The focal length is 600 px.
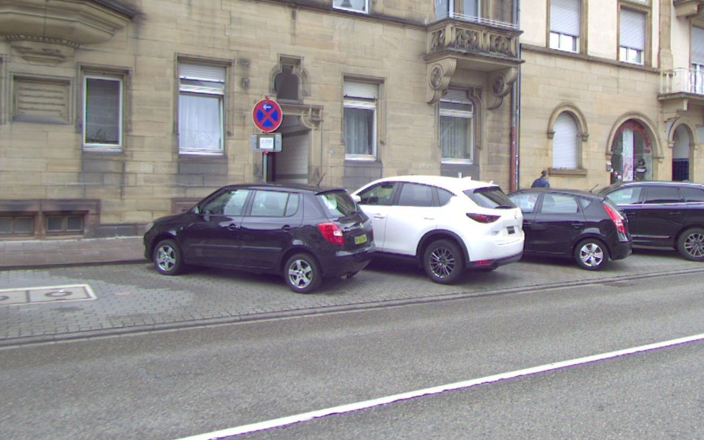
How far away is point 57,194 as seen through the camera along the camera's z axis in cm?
1242

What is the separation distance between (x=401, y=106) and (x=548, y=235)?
614cm

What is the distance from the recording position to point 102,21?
12362mm

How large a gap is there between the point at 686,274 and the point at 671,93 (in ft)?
42.2

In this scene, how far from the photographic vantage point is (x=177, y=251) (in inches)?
382

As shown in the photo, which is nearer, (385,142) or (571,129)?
(385,142)

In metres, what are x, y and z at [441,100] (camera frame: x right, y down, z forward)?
(2.73, -3.45, 17.86)

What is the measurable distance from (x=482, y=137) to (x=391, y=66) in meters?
3.68

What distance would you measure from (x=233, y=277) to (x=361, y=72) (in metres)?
8.03

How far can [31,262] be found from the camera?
9.93 meters

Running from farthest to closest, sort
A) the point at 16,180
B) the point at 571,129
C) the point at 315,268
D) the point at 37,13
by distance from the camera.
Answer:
the point at 571,129, the point at 16,180, the point at 37,13, the point at 315,268

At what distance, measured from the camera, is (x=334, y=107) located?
50.2 ft

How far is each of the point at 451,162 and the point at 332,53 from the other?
185 inches

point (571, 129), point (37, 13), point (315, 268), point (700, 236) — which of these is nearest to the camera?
point (315, 268)

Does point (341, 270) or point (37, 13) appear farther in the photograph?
point (37, 13)

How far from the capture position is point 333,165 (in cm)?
1545

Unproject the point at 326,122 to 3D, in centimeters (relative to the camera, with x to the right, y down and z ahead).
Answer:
(-65, -240, 1525)

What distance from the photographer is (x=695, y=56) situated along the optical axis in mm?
23224

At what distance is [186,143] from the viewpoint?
1389 centimetres

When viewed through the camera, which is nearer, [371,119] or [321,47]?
[321,47]

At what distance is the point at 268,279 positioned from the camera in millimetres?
9349

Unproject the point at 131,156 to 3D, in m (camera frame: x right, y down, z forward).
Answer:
(-4.75, -1.33, 13.07)

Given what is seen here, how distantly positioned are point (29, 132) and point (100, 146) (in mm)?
1366
